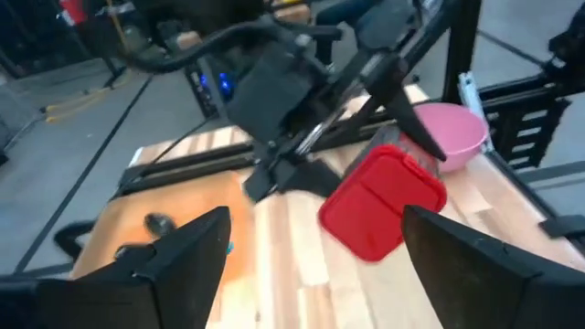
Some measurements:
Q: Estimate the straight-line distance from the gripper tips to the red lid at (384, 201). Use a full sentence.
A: The distance separating the red lid at (384, 201) from the fingertips is 6.8 centimeters.
